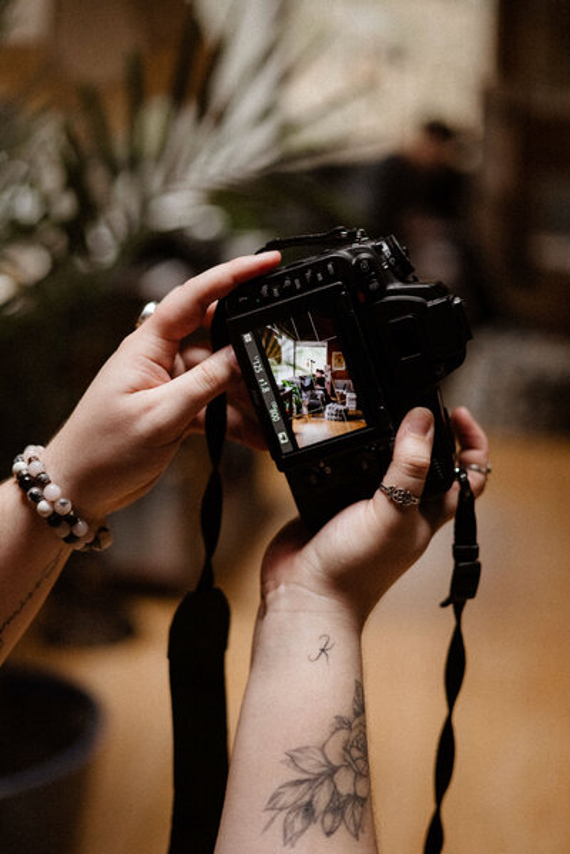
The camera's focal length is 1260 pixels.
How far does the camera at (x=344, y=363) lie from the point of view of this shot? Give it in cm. 61.7 cm
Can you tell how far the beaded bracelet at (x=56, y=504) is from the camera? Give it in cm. 61.6 cm
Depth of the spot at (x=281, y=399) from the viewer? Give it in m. 0.625 m
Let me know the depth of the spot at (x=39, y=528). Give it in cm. 62.7 cm
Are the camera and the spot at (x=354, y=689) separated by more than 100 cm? No
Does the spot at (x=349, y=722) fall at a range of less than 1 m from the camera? Yes
